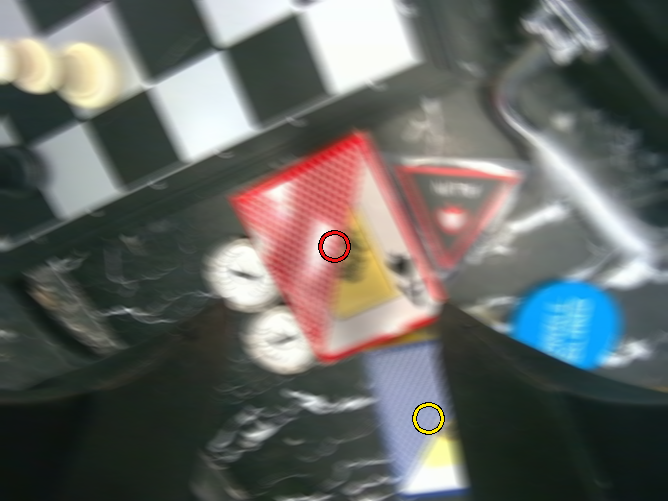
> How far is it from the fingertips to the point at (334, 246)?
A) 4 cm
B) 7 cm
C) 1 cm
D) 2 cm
A)
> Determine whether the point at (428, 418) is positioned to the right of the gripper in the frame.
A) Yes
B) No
A)
